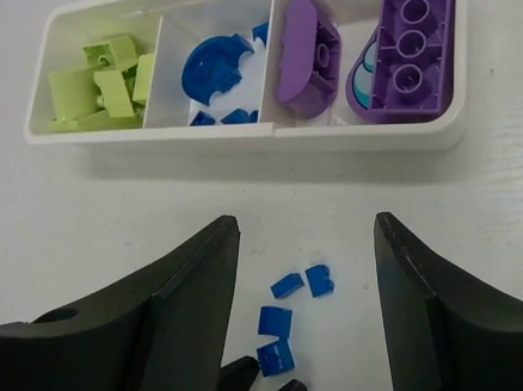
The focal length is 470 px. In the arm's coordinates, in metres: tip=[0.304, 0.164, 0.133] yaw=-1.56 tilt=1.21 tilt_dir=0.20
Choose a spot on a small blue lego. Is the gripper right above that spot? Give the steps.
Small blue lego: at (318, 273)
Where the gripper would land: (410, 253)
Error right in the picture: about -0.051 m
Error up in the picture: about -0.008 m
Picture right, in the arm's axes = (cos(yaw), sin(yaw)) = (cos(-1.56), sin(-1.56)) = (0.011, -1.000)
Picture up, in the arm's axes = (-sin(yaw), cos(yaw)) = (1.000, 0.011)
Move = error right * picture right + error up * picture up = -0.051 * (0.011, -1.000) + (-0.008) * (1.000, 0.011) = (-0.009, 0.051) m
Goal = tip + move = (0.304, 0.164) + (-0.009, 0.051) = (0.295, 0.215) m
Length of the move = sqrt((-0.009)^2 + 0.051^2) = 0.052 m
Lined up (within 0.02 m)? 0.052 >= 0.02, so no
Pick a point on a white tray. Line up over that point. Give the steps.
White tray: at (170, 16)
Where the gripper would land: (410, 253)
Error right in the picture: about -0.135 m
Error up in the picture: about 0.155 m
Picture right, in the arm's axes = (cos(yaw), sin(yaw)) = (cos(-1.56), sin(-1.56)) = (0.011, -1.000)
Picture up, in the arm's axes = (-sin(yaw), cos(yaw)) = (1.000, 0.011)
Move = error right * picture right + error up * picture up = -0.135 * (0.011, -1.000) + 0.155 * (1.000, 0.011) = (0.154, 0.137) m
Goal = tip + move = (0.304, 0.164) + (0.154, 0.137) = (0.458, 0.301) m
Length of the move = sqrt(0.154^2 + 0.137^2) = 0.206 m
Already lined up (within 0.02 m)? 0.206 >= 0.02, so no
